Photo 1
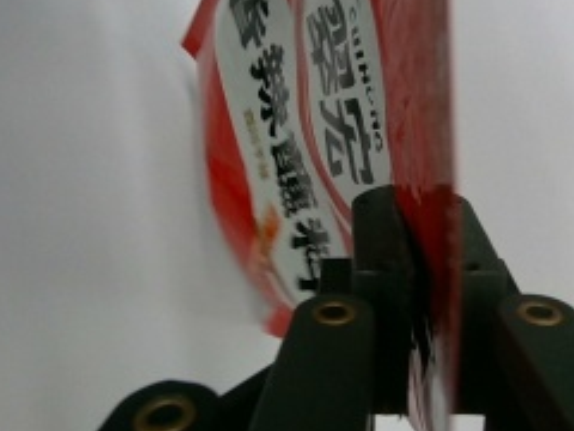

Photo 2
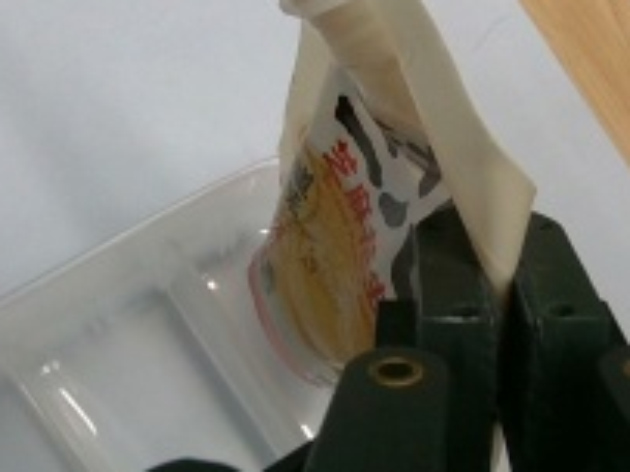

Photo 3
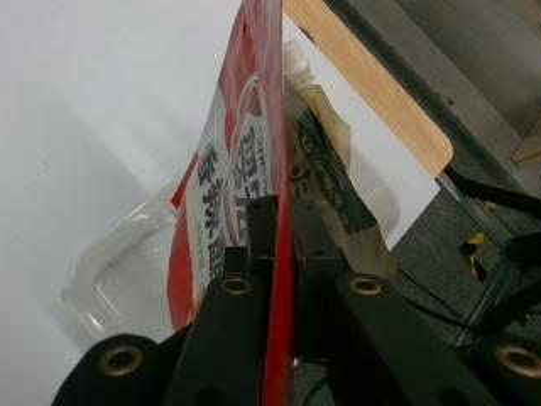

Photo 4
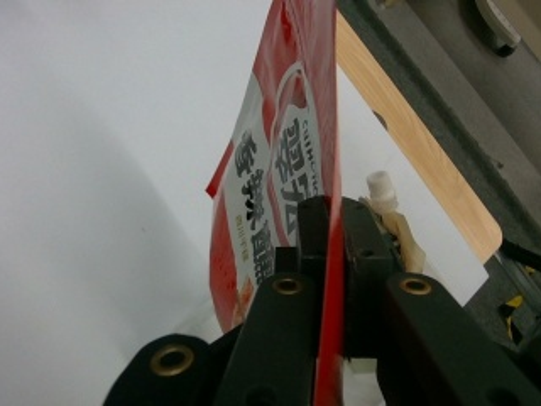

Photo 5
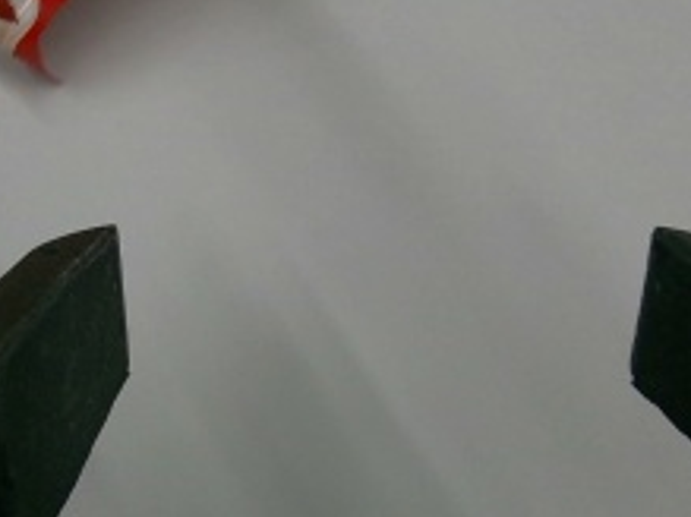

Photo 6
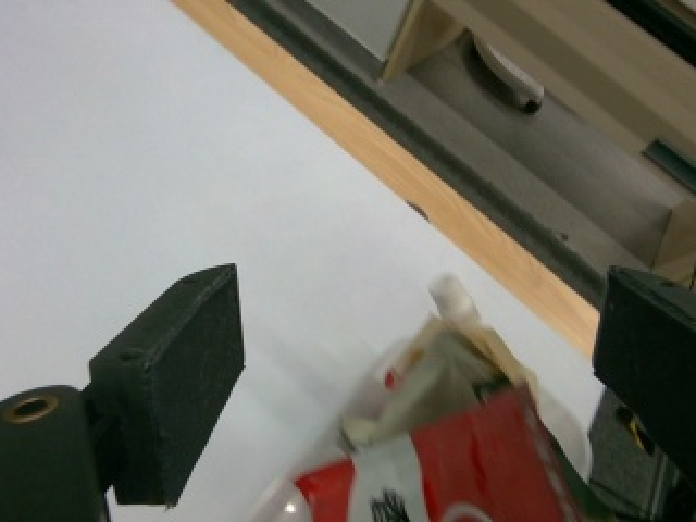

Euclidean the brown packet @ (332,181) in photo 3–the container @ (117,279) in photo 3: 19.8 cm
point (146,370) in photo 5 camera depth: 13.7 cm
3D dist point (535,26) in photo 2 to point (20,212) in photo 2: 24.0 cm
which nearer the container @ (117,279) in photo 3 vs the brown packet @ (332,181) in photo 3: The brown packet
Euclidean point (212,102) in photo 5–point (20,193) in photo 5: 5.1 cm
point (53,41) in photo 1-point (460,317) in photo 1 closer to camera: Point (460,317) in photo 1
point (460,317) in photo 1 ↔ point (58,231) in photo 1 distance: 22.7 cm
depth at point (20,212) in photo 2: 25.4 cm
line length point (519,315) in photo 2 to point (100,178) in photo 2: 21.0 cm
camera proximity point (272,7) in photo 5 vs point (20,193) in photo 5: Point (20,193) in photo 5
